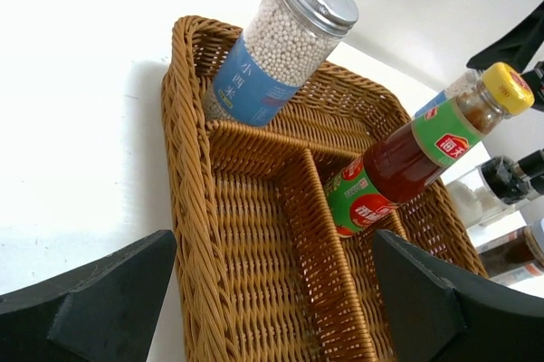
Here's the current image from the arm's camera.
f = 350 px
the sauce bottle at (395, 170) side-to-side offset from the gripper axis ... Right by 85 millimeters.
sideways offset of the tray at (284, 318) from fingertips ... Right by 6 millimeters.
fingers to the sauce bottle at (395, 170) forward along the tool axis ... 95 millimeters.
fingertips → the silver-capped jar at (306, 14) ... 147 millimeters.
